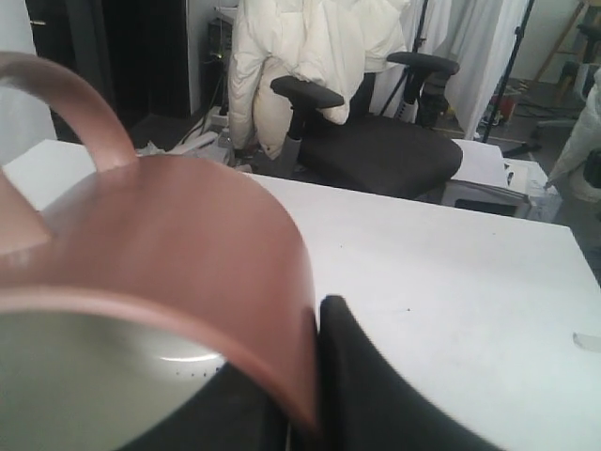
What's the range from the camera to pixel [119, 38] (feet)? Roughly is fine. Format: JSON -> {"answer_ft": 6}
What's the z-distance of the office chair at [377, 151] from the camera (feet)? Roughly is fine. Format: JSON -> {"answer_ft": 5}
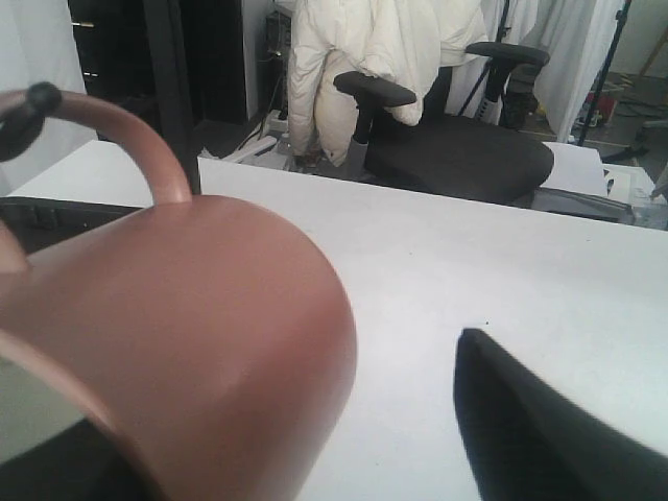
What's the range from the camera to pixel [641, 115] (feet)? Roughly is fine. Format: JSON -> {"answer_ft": 9}
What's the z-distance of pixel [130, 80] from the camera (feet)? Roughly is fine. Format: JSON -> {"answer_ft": 7}
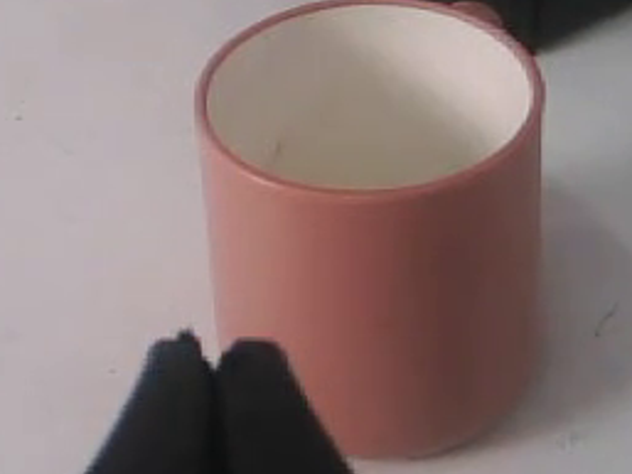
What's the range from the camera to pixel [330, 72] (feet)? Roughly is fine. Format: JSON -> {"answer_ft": 1}
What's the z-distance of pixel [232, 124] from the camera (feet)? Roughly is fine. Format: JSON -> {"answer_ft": 1}
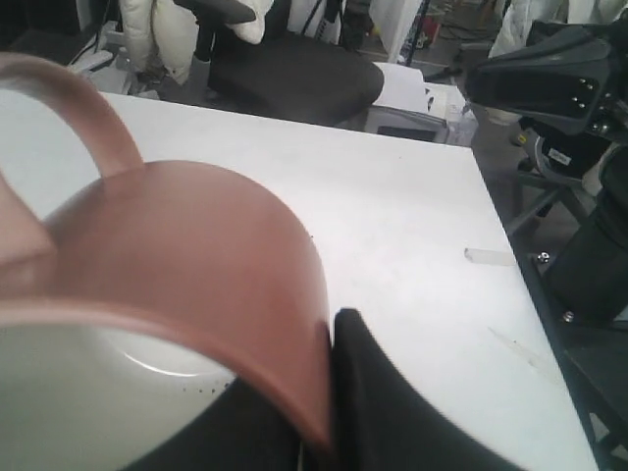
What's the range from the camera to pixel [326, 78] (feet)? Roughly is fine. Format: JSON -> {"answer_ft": 5}
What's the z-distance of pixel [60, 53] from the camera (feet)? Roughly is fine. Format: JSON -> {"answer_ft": 6}
